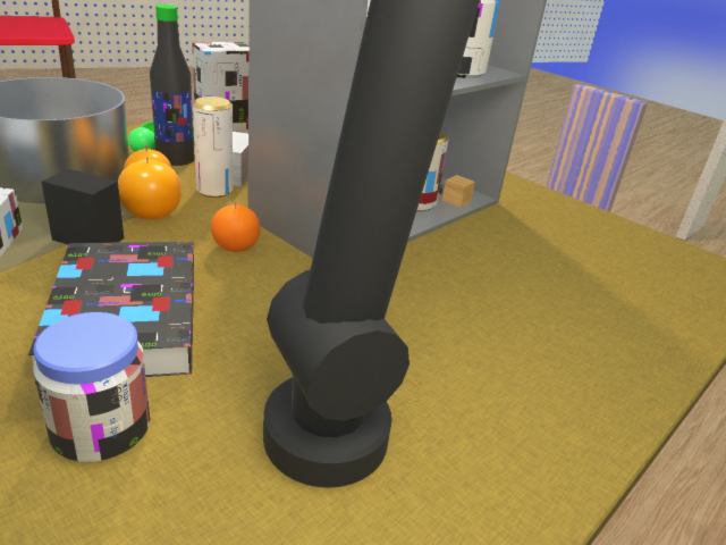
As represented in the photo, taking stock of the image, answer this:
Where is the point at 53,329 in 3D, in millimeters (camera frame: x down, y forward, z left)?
(43, 457, 230)

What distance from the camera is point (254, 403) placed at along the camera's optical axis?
1.789 ft

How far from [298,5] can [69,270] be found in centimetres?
36.7

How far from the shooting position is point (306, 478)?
0.468m

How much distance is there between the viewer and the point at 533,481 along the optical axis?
1.648 ft

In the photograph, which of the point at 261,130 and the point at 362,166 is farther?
the point at 261,130

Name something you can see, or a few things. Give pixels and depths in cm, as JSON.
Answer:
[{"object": "can", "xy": [213, 145], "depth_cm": 84.7}, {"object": "bottle", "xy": [171, 92], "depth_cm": 91.4}, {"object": "ball", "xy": [141, 139], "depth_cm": 97.1}, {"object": "box", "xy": [83, 208], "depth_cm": 70.2}]

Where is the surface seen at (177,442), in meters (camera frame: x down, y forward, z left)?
(0.138, 0.499, 0.151)

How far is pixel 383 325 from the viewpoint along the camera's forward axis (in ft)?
1.407

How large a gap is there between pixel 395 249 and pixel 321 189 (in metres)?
0.333

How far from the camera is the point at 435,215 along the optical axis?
901mm

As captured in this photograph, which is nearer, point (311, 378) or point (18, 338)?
point (311, 378)

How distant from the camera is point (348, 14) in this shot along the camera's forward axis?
0.606 metres

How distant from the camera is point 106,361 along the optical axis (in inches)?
17.07

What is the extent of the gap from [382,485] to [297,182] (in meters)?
0.393

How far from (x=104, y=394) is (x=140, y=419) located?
1.99 inches

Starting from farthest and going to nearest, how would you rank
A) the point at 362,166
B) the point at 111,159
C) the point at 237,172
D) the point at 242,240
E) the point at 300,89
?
the point at 237,172, the point at 111,159, the point at 242,240, the point at 300,89, the point at 362,166

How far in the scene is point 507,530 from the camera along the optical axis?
0.460 m
